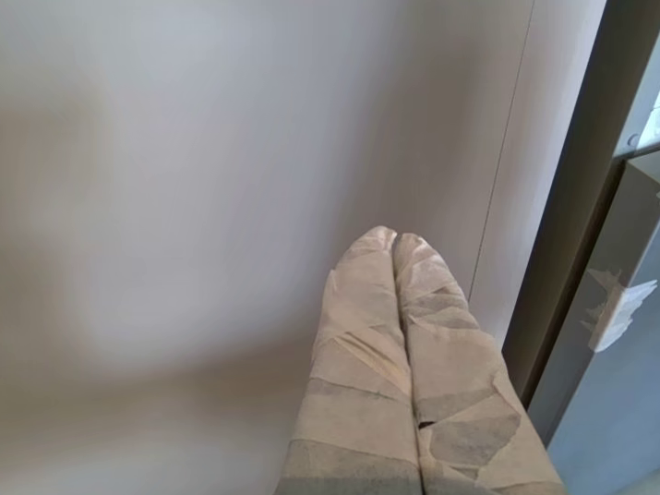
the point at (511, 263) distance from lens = 597 mm
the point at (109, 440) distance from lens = 502 mm
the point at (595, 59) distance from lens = 495 mm
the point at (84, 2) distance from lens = 292 mm
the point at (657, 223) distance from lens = 493 mm
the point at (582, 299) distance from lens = 605 mm
